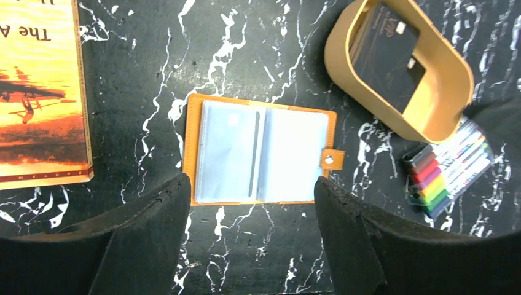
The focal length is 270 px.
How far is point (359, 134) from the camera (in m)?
0.314
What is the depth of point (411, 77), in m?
0.324
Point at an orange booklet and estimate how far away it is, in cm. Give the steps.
Location: (259, 152)
Edges: (260, 202), (267, 103)
Size in pixels = sqrt((267 - 260)^2 + (202 - 103)^2) = 99 px
Real size ≈ 10.0 cm
Distance from the camera = focal length * real size / size in pixels = 270 * 10.0 / 99 = 27.3 cm
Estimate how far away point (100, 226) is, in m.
0.078
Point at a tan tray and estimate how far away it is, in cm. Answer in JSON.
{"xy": [427, 121], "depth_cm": 33.8}
